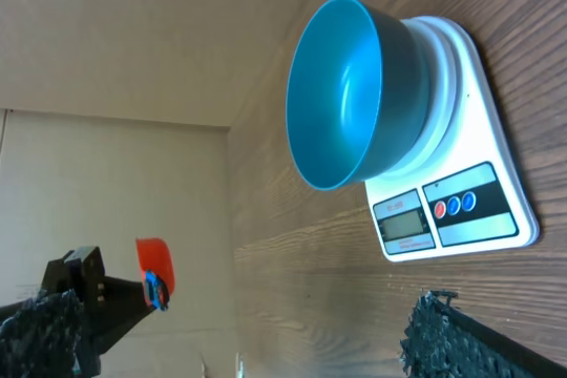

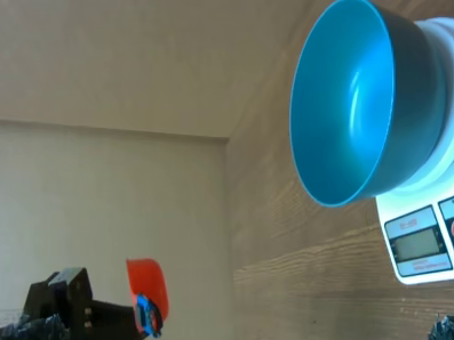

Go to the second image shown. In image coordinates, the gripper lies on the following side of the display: left.
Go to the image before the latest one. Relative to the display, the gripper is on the left.
